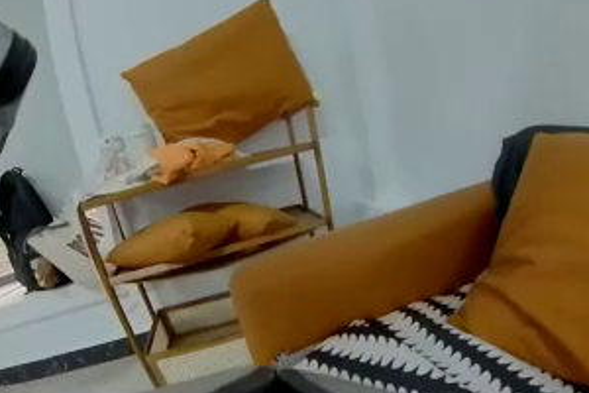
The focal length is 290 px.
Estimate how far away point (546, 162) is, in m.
0.40
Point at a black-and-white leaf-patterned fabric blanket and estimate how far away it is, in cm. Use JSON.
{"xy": [415, 354], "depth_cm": 37.9}
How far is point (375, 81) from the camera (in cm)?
97.6
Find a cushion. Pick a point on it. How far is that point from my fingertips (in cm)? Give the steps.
Where the fingertips would meet: at (261, 357), depth ≈ 10.7 cm
Cushion: at (234, 79), depth ≈ 88.0 cm
Ahead = object depth − fingertip depth = 88.0 − 10.7 = 77.3 cm
Right of the fingertips ≈ -13.5 cm
Down from the fingertips ≈ -49.4 cm
Total distance = √(ahead² + right² + down²) = √(77.3² + (-13.5)² + (-49.4)²) = 92.7 cm
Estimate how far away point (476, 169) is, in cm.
73.0
